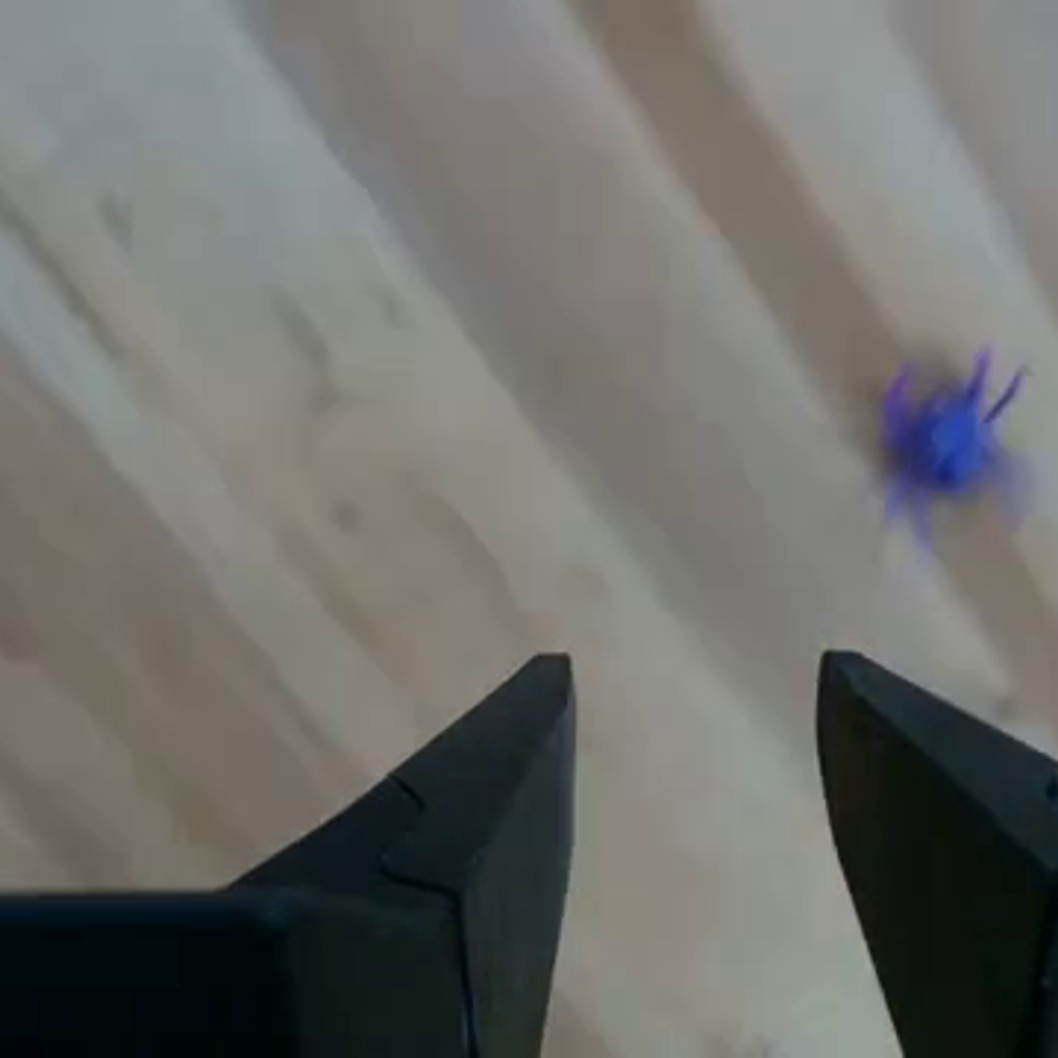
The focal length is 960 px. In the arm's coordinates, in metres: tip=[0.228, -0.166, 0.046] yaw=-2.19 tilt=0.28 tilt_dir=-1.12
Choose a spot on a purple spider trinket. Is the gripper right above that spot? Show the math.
Purple spider trinket: pixel (944, 451)
Spot straight below the gripper: (635, 597)
Offset right in the picture ≈ 0.057 m
Offset up in the picture ≈ 0.026 m
Picture right, in the arm's axes = (cos(yaw), sin(yaw)) = (cos(-2.19), sin(-2.19)) = (-0.580, -0.814)
Picture up, in the arm's axes = (-sin(yaw), cos(yaw)) = (0.814, -0.580)
Move = offset right × picture right + offset up × picture up = 0.057 × (-0.580, -0.814) + 0.026 × (0.814, -0.580) = (-0.012, -0.061) m
New position = tip + move = (0.228, -0.166) + (-0.012, -0.061) = (0.216, -0.227) m
Distance to move = √((-0.012)² + (-0.061)²) = 0.062 m
Lined up (within 0.02 m)? 0.062 ≥ 0.02, so no
